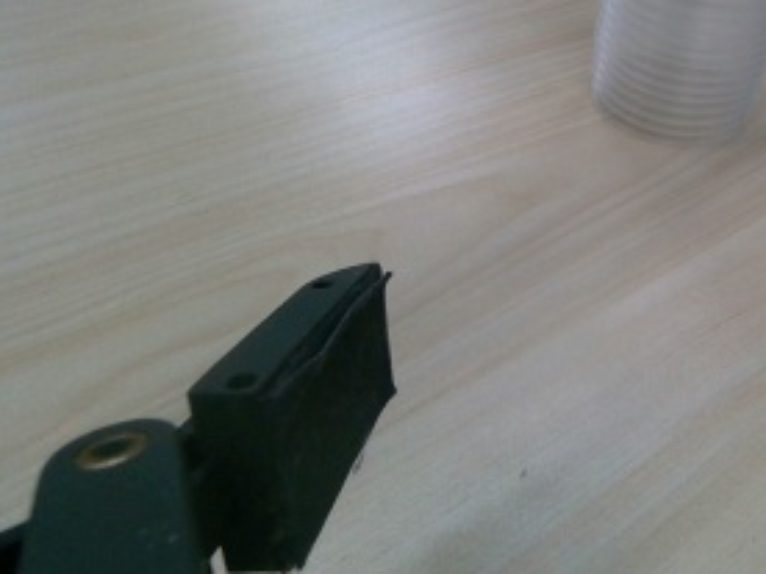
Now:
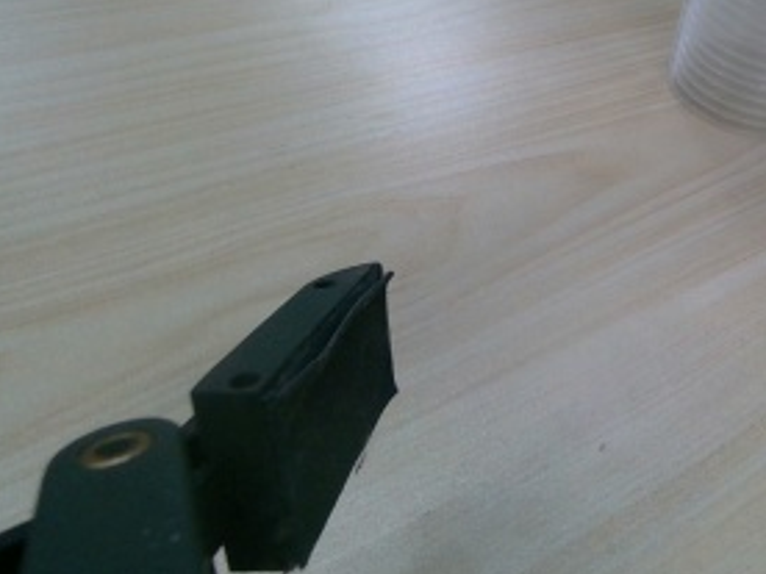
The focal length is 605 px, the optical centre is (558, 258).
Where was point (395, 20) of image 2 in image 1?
[317, 54]
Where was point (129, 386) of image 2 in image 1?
[36, 451]
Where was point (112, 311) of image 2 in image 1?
[19, 374]
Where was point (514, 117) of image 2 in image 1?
[438, 144]
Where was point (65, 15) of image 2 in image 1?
out of view
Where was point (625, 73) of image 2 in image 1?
[550, 91]
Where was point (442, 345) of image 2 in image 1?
hidden
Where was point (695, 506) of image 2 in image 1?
[620, 522]
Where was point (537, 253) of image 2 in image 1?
[460, 279]
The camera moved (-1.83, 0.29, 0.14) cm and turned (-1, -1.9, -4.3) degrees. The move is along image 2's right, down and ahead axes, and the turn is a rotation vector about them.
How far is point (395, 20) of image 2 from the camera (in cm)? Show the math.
Same point in image 1: (317, 54)
Lens distortion: small
Without the rotation = (317, 54) rotated by (1, 1.9, 4.3) degrees = (355, 28)
Parallax in x = 355 - 395 = -40 px
Pixels from centre = 355 - 558 = -203 px
Depth = (focal length × move right - pixels from centre × move ahead) / parallax = (605 × (-1.83) - (-203) × 0.14) / (-40) = (-1107.15 - (-28.42)) / (-40) = -1078.73 / (-40) = 27.0 cm
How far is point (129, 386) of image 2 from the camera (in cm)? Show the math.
Same point in image 1: (36, 451)
Lens distortion: small
Without the rotation = (36, 451) rotated by (1, 1.9, 4.3) degrees = (60, 397)
Parallax in x = 60 - 129 = -69 px
Pixels from centre = 60 - 558 = -498 px
Depth = (focal length × move right - pixels from centre × move ahead) / parallax = (605 × (-1.83) - (-498) × 0.14) / (-69) = (-1107.15 - (-69.72)) / (-69) = -1037.43 / (-69) = 15.0 cm
